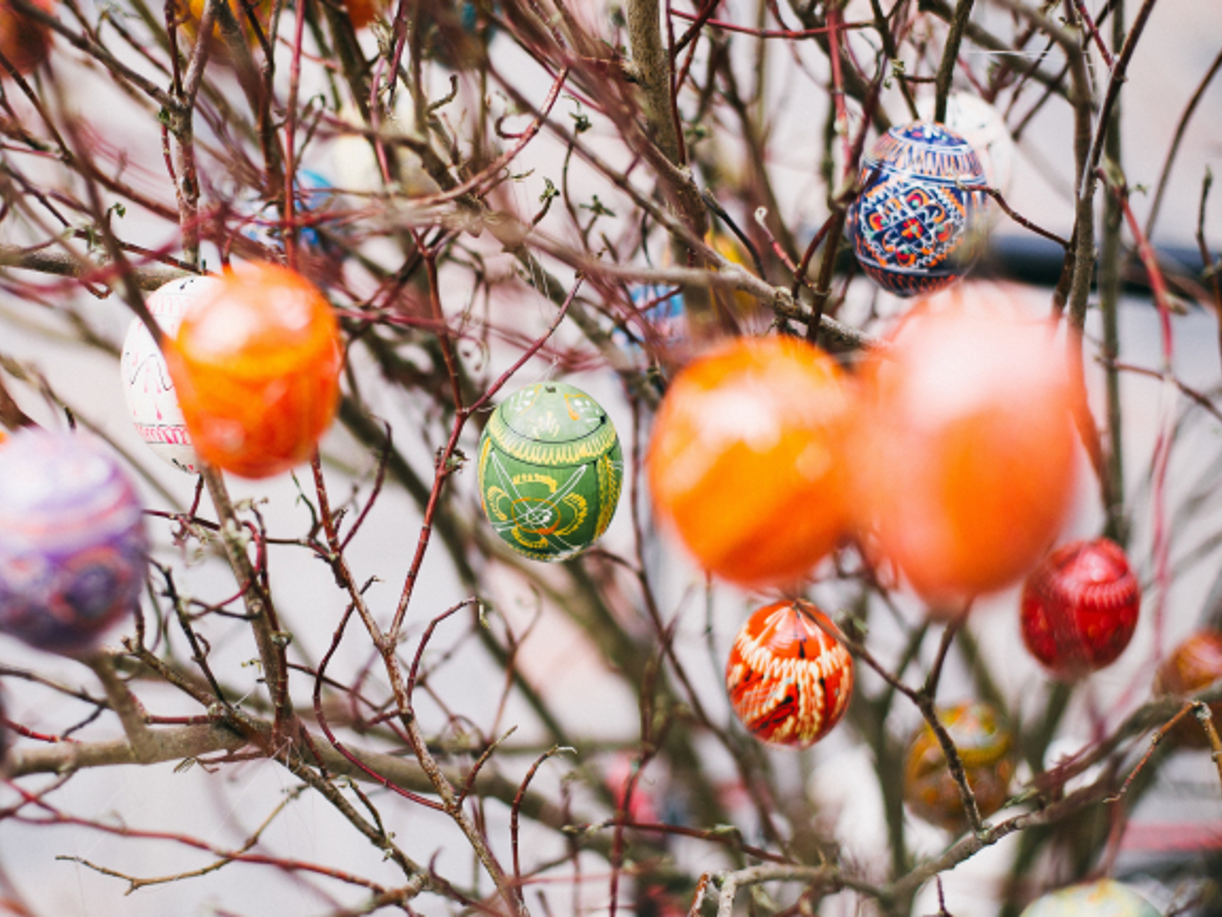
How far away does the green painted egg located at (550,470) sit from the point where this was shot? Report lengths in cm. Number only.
37.4
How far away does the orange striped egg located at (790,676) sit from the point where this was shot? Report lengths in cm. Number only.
40.3
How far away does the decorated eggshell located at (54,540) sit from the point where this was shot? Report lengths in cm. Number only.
26.5
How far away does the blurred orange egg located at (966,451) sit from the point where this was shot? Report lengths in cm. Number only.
24.1
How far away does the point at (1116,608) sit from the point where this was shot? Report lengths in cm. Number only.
39.5
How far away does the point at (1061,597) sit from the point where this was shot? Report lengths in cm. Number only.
39.6
